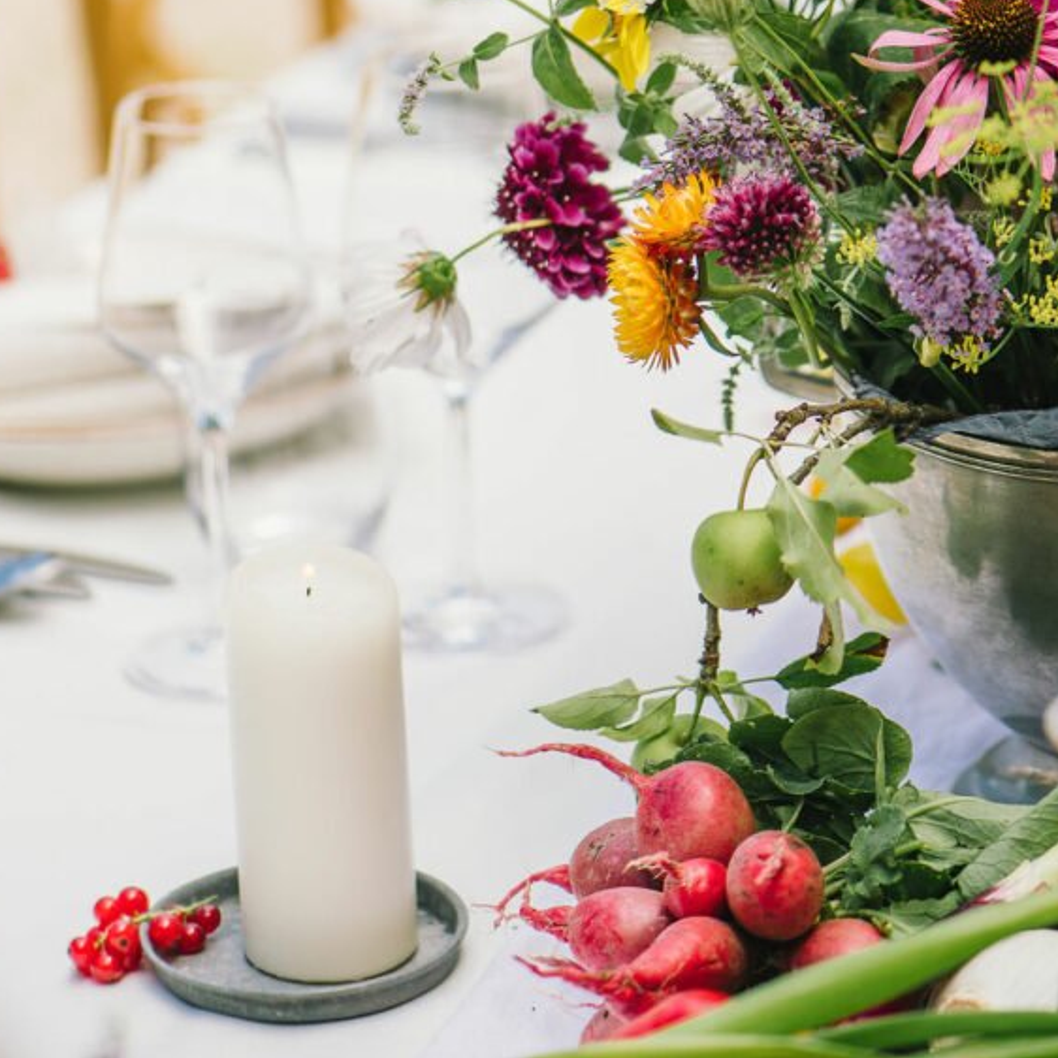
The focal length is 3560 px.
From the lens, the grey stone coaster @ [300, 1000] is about 1.15 m away.
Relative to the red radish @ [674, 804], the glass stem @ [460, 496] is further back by 0.37 m.
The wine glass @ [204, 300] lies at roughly 1.45 m from the camera.
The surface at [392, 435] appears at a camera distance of 1.64 m.
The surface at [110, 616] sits 1.46 m from the camera.
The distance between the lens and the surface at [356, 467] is 1.59 m.
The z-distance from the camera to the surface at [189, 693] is 1.39 m.
